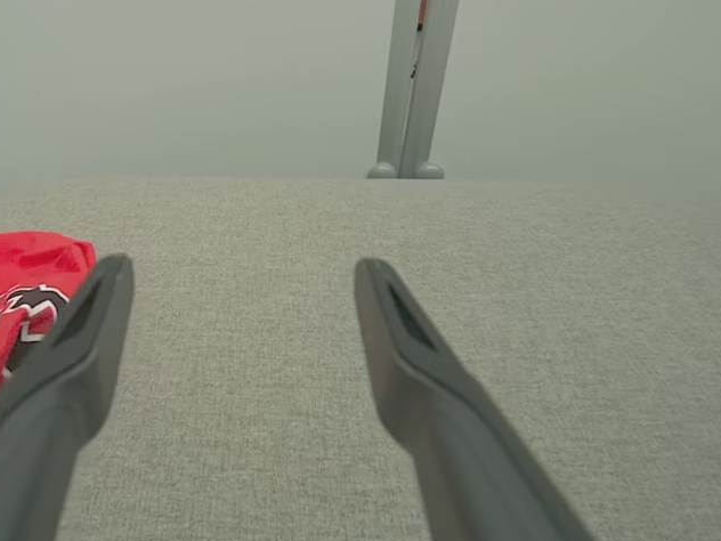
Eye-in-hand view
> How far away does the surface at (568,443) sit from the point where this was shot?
I'd say 26.8 cm.
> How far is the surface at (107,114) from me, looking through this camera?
It's about 70.6 cm away.
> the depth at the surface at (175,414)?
The depth is 25.0 cm.
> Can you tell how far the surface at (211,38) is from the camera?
Close to 67.9 cm.
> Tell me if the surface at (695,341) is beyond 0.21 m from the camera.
Yes
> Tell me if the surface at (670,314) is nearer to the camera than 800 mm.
Yes
